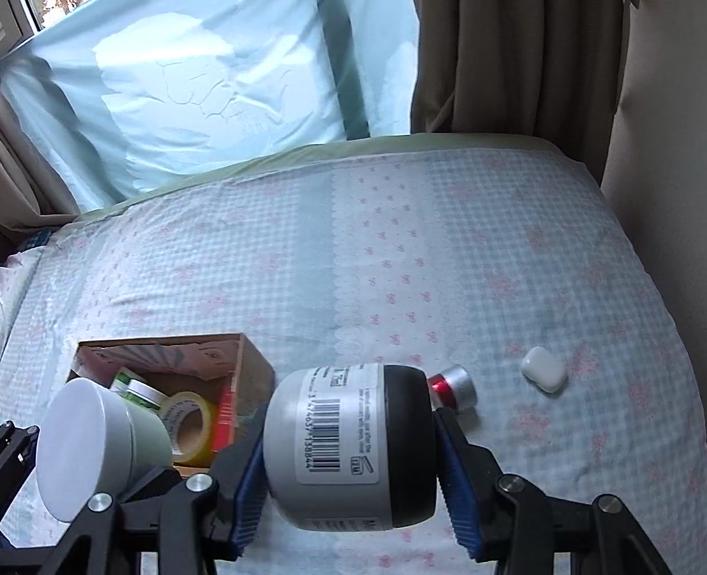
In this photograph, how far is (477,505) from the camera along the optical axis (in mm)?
65

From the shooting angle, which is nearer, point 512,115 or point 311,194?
point 311,194

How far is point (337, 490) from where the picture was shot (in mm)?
79

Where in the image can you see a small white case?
(543, 369)

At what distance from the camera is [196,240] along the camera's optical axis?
63.9cm

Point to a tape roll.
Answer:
[190,422]

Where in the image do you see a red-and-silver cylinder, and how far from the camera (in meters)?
(452, 387), 0.352 meters

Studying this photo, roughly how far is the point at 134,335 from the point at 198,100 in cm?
73.8

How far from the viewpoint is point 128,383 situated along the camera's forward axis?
1.392 ft

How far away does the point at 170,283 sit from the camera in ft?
1.92

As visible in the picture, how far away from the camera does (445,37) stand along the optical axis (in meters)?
0.56

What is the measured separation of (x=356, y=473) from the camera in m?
0.08

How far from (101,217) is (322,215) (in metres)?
0.69

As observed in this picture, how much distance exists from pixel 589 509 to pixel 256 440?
0.10 m

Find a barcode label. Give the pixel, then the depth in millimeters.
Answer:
(346,444), 82 millimeters

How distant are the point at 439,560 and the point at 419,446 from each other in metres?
0.32

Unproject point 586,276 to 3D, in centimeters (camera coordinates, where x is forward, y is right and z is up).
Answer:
(44.7, 35.1, 2.7)

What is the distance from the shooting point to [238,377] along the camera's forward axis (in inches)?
13.55

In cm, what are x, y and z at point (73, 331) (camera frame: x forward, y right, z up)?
(57.2, -59.9, -7.3)

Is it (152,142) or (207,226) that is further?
(152,142)

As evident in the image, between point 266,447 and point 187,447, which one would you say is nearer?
point 266,447

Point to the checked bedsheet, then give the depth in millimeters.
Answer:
(467, 251), 511 millimeters

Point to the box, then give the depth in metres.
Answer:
(253, 365), 0.387 metres
